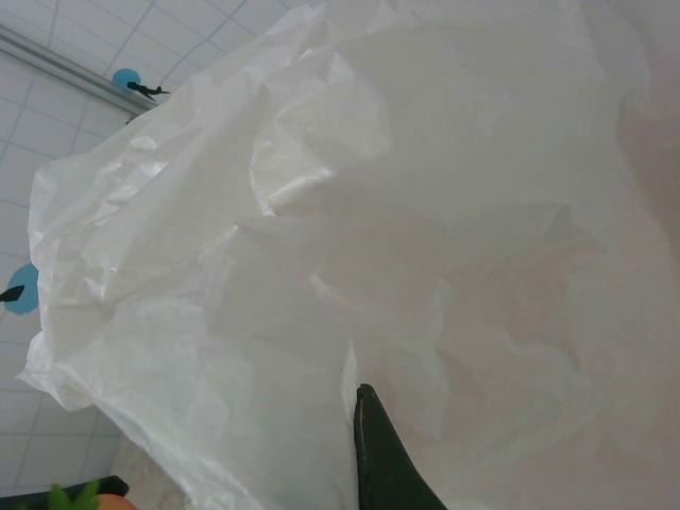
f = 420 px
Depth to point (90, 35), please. It's about 63.6 cm away.
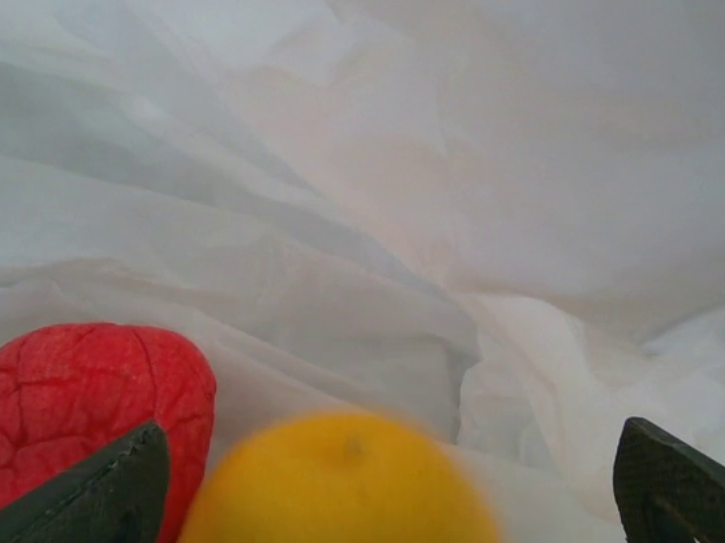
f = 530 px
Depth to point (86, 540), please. It's about 7.3 cm away.
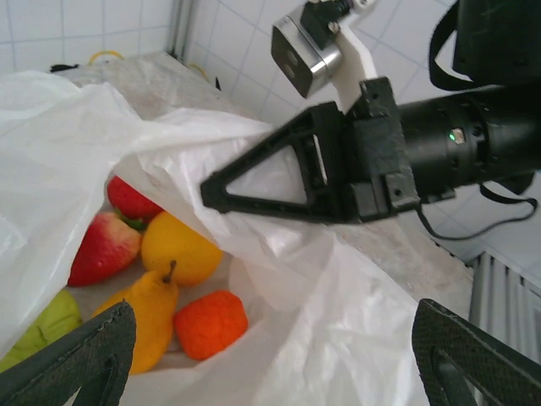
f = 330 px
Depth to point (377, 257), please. It's about 48.3 cm away.
